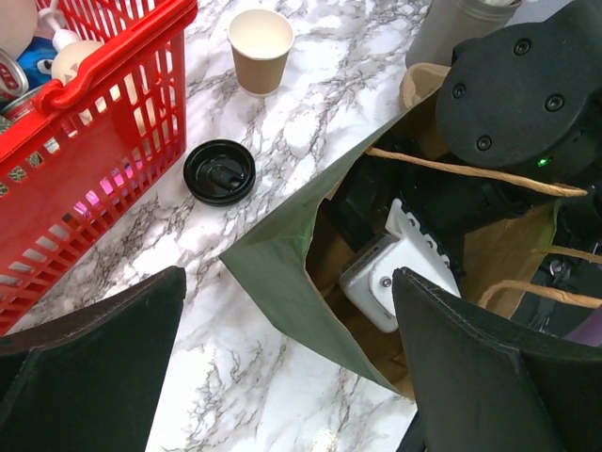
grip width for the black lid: 0.090 m.
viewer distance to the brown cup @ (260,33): 0.491 m.
